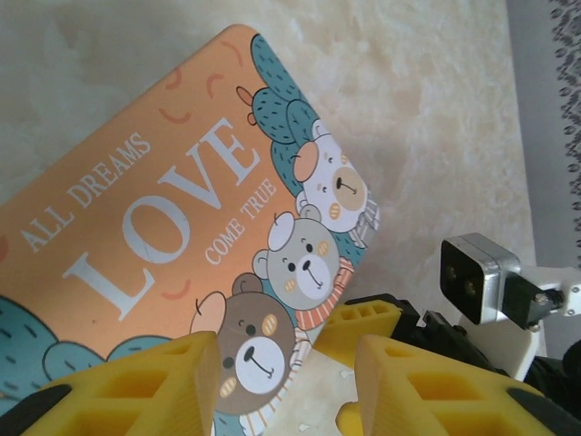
Q: Find the distance between pixel (495, 388) and the camera. In cm, please.
A: 6.4 cm
Q: How far does pixel (69, 106) sit from pixel (33, 176)? In cm, please.
A: 3.9 cm
Q: What is the distance between the camera and pixel (69, 106)? In cm, please.
A: 17.7 cm
Q: Report the depth value at pixel (296, 265). In cm, please.
A: 16.7 cm
Q: From the camera's viewpoint, is pixel (504, 51) closer in than pixel (369, 21)? Return a boolean.
A: False
